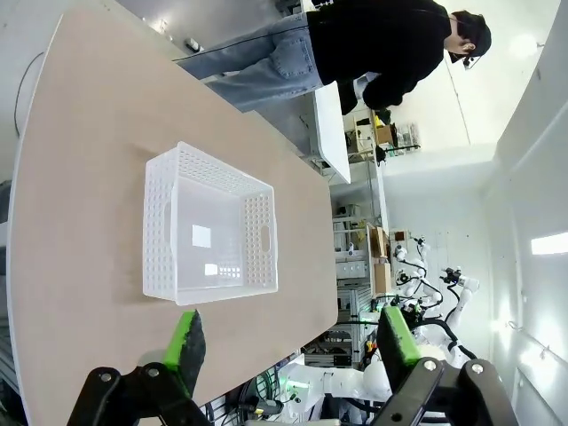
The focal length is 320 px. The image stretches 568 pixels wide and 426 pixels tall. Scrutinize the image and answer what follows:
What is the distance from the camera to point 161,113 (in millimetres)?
475

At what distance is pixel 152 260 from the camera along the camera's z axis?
40.2 centimetres

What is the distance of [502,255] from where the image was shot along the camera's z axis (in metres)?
4.049

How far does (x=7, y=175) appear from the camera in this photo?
78.5cm

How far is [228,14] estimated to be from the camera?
7.030ft

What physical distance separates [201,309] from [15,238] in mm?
328

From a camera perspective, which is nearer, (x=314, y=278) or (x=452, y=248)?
(x=314, y=278)

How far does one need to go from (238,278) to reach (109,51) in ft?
1.556

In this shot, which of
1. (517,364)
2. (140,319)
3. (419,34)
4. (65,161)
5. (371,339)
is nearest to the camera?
(65,161)

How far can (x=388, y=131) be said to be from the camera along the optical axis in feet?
12.951

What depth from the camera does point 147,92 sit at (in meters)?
0.447

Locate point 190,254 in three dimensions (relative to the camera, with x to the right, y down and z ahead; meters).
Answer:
(-0.153, 0.060, 0.510)

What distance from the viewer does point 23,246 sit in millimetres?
255

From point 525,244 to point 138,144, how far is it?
14.711 feet

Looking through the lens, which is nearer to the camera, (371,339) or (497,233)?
(371,339)

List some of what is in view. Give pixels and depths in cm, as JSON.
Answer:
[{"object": "basket", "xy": [209, 226], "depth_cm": 56.6}]

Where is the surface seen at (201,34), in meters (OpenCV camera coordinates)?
(-0.538, -1.193, 1.810)

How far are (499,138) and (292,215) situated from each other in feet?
14.543
